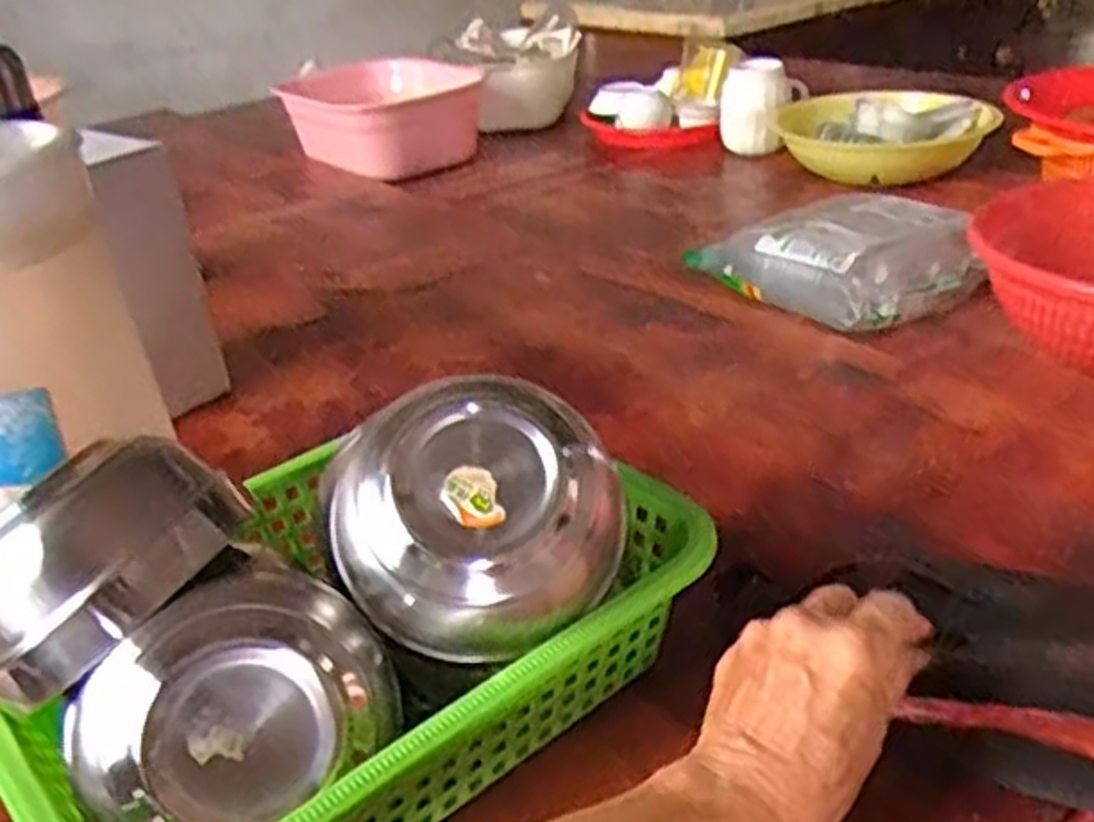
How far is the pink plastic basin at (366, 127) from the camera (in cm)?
146.7
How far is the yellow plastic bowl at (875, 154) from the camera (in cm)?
126.0
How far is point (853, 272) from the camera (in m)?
0.882
